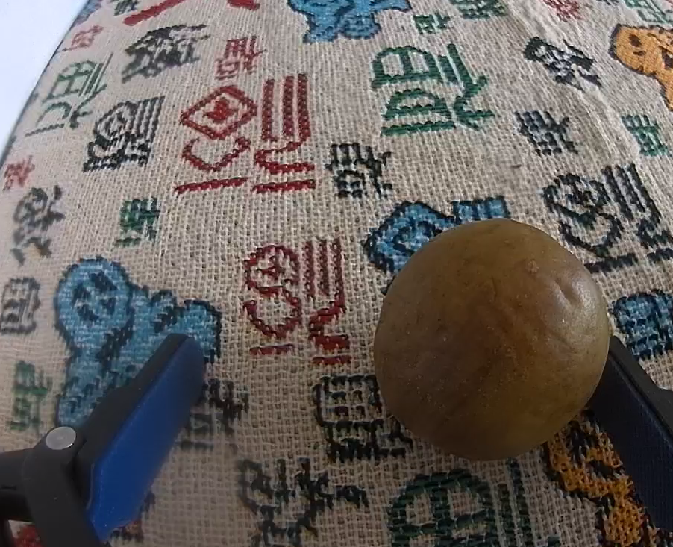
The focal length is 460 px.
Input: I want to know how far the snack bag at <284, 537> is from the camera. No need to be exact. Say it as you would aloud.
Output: can't see any snack bag
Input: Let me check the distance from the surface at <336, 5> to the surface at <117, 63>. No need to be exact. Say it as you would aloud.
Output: eleven centimetres
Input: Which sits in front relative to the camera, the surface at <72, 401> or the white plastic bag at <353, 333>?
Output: no white plastic bag visible
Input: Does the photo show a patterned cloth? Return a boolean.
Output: true
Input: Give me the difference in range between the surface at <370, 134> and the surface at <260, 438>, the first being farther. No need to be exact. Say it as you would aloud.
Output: four centimetres
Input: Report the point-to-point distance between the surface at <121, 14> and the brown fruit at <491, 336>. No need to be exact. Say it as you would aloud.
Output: twenty-seven centimetres
